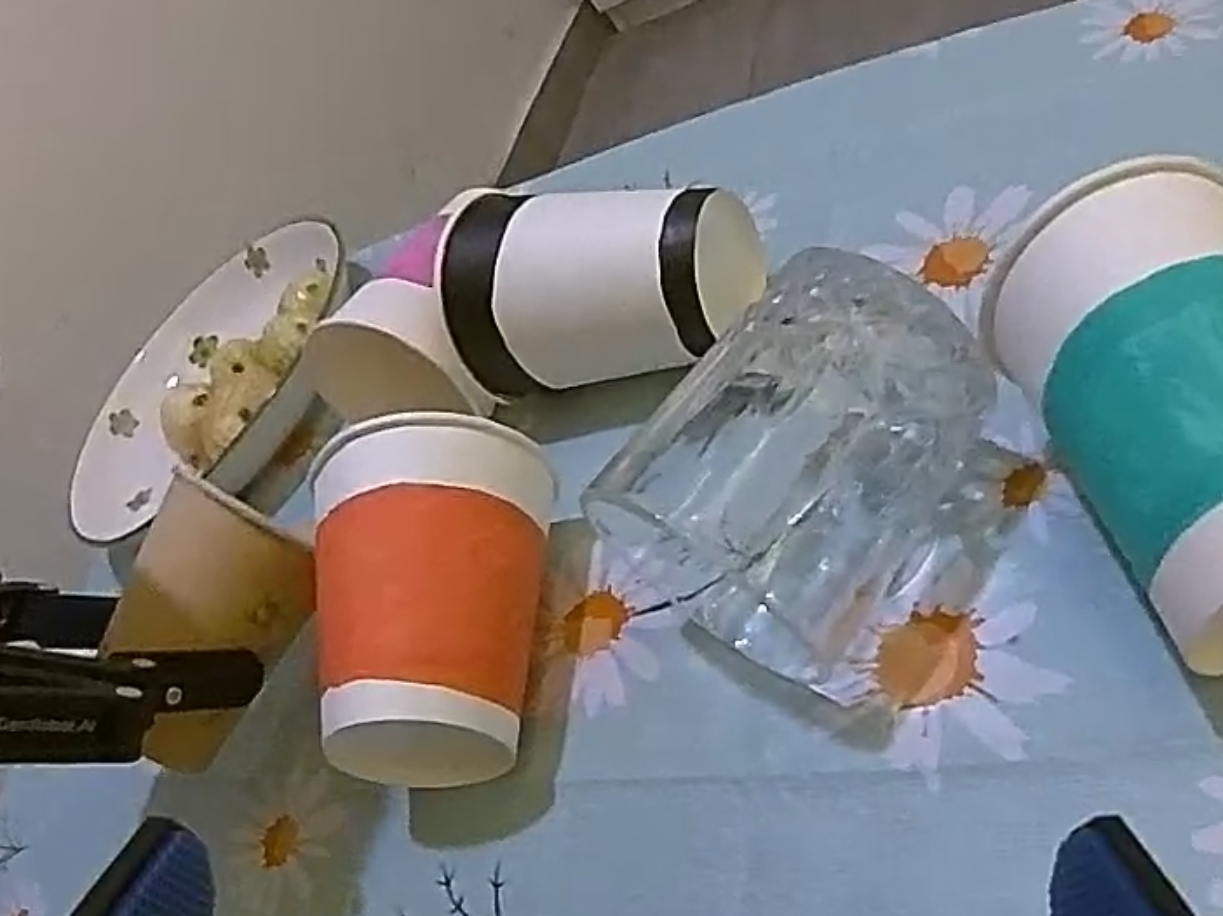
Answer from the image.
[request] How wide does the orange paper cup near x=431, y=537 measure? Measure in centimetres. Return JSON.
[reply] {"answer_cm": 6.3}
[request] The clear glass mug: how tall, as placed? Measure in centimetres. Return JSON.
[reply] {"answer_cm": 6.5}
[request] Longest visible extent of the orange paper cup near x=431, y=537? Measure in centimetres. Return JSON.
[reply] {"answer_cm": 10.7}
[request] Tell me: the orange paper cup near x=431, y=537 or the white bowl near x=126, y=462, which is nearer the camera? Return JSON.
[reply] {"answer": "orange paper cup"}
